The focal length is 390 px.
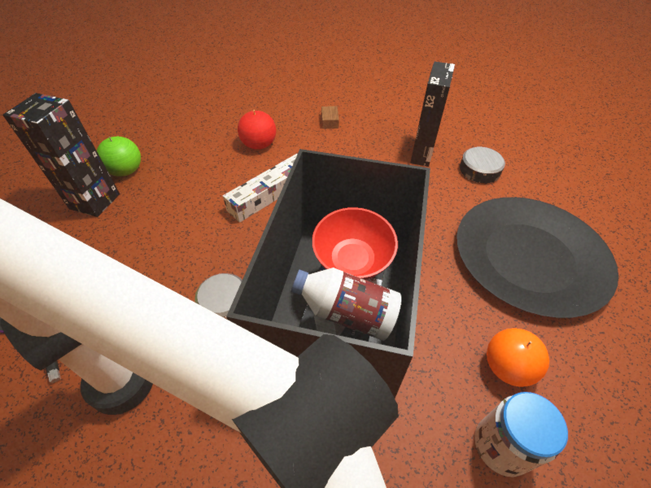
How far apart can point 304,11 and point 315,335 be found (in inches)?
52.20

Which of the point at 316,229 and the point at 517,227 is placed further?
the point at 517,227

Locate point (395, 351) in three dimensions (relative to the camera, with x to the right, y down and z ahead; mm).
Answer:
(71, 109, 400)

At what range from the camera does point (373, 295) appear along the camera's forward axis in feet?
1.579

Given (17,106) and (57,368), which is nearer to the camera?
(57,368)

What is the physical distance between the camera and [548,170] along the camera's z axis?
84.2 cm

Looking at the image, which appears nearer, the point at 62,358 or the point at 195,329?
the point at 195,329

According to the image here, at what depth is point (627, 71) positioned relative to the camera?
43.94 inches

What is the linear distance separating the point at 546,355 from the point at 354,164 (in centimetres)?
37.2

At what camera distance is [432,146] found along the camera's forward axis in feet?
2.648

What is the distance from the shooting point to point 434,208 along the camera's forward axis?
0.768 m

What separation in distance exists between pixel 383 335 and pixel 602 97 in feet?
3.229

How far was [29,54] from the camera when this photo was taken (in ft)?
3.826

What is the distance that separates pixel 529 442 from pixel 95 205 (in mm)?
771

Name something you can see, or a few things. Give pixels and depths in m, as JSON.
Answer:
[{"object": "box", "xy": [63, 152], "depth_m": 0.644}, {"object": "bowl", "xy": [355, 242], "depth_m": 0.607}, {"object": "bottle", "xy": [350, 301], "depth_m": 0.474}, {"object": "plug", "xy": [53, 372], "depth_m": 0.547}]

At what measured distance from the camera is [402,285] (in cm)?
64.4

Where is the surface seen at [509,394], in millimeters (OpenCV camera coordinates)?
(252, 206, 542)

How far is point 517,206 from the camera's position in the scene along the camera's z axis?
751 millimetres
